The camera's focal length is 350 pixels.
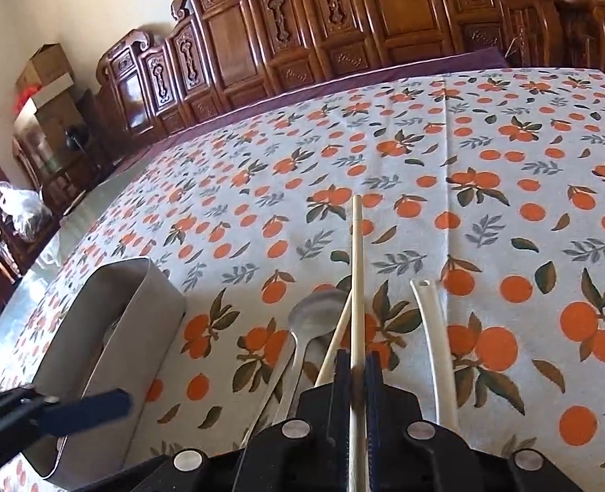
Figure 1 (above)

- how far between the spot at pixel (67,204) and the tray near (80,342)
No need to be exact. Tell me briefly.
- Looks like 172 cm.
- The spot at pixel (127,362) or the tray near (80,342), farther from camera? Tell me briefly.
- the tray near (80,342)
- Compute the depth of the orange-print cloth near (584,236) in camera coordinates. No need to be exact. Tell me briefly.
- Its depth is about 18 cm.
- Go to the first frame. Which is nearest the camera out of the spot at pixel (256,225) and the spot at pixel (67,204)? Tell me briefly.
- Looks like the spot at pixel (256,225).
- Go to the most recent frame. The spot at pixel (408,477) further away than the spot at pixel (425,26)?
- Nope.
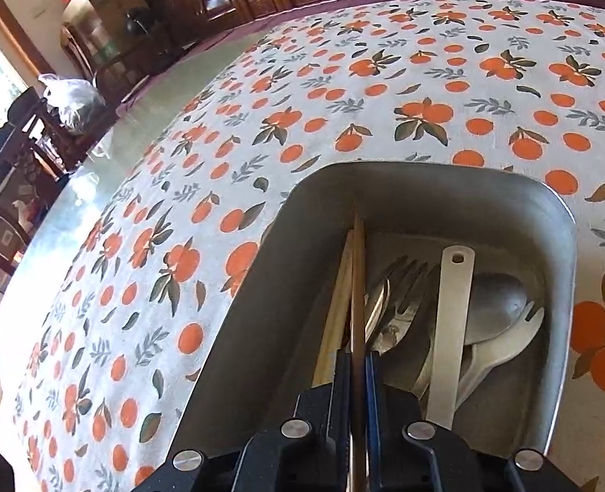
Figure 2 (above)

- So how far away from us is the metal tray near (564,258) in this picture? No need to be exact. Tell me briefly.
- Maybe 10 cm.
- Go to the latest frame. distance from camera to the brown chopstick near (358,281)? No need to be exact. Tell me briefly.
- I'd say 14 cm.
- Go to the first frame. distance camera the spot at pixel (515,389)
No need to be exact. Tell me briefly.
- The depth is 14 cm.
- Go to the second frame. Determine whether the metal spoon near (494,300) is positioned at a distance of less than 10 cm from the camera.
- Nope.
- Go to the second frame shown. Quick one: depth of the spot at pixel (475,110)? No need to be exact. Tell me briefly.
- Approximately 22 cm.
